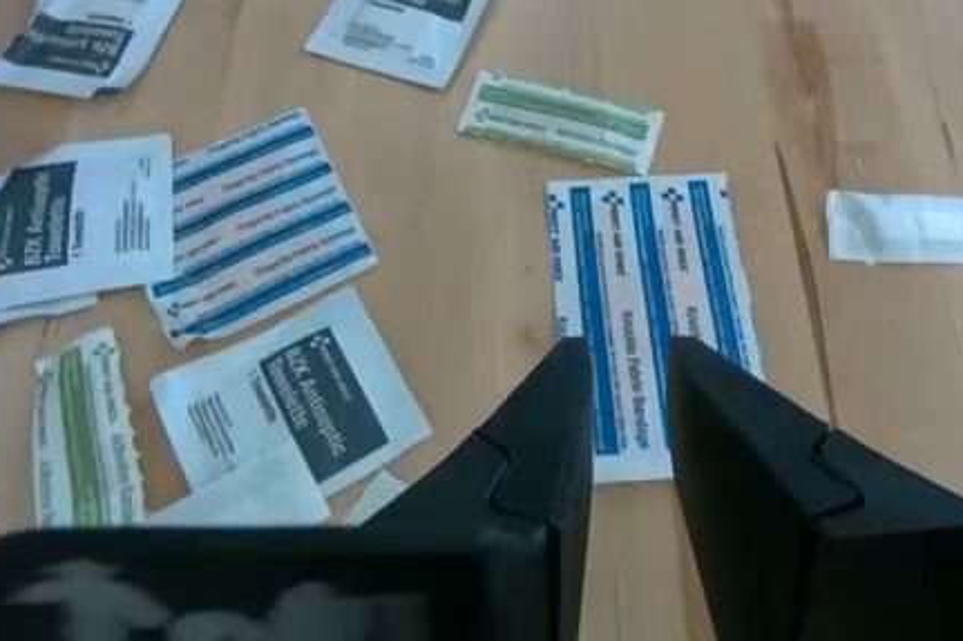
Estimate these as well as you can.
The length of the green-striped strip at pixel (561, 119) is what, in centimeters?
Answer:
6.0 centimeters
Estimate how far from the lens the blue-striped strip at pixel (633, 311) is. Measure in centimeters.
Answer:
20.0 centimeters
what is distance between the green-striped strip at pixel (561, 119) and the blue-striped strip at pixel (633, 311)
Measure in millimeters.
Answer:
67 millimeters
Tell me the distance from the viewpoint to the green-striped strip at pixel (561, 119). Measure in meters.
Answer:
0.228 meters
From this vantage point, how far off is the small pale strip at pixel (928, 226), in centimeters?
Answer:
21.4 centimeters
